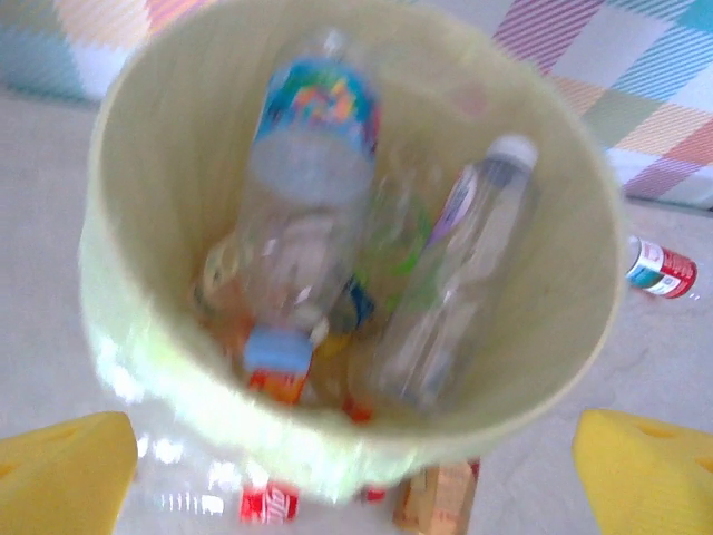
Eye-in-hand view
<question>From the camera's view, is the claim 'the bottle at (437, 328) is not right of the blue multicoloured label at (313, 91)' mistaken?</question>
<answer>yes</answer>
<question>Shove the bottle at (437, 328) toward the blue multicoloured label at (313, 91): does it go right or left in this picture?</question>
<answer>left</answer>
